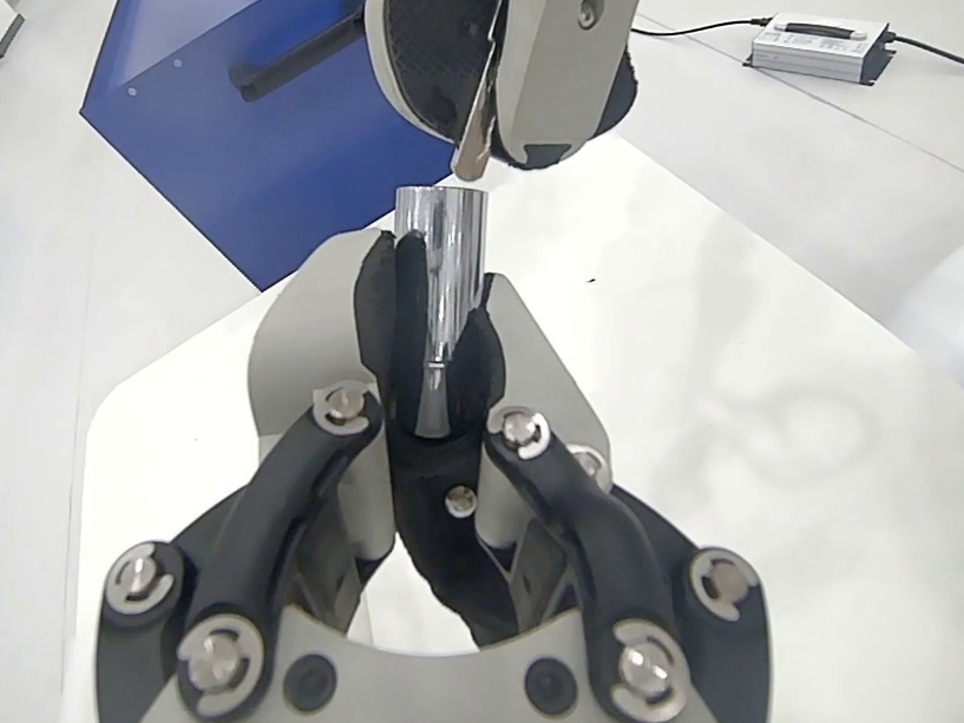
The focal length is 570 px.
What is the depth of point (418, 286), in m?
0.111
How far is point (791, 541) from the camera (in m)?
0.285
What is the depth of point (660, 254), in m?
0.423
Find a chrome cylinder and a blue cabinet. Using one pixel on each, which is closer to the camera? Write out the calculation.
Chrome cylinder: pixel (440, 267), depth ≈ 10.9 cm
Blue cabinet: pixel (233, 92), depth ≈ 52.5 cm
Comparison: 10.9 < 52.5
Closer to the camera: chrome cylinder
